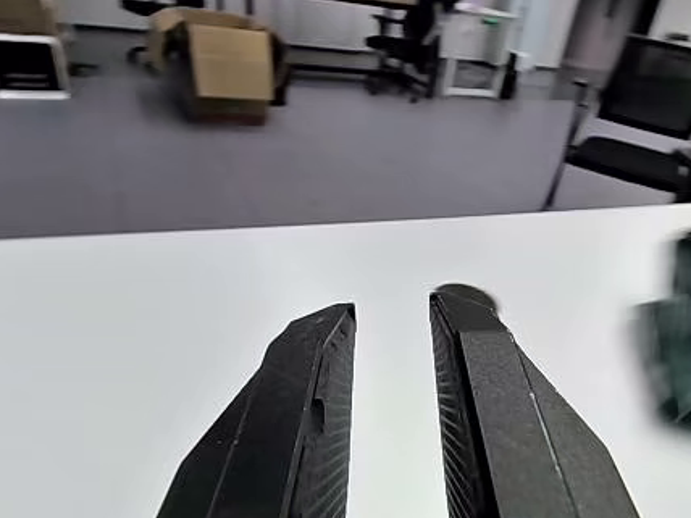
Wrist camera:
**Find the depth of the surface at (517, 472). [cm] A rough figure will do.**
6 centimeters, roughly.

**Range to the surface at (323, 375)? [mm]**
72 millimeters.

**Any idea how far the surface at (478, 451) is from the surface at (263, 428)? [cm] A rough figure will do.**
Approximately 3 centimeters.

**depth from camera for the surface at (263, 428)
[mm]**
I'd estimate 61 millimeters.

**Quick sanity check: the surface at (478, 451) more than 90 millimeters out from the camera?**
no

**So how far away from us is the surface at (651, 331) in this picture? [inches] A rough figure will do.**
Close to 15 inches.

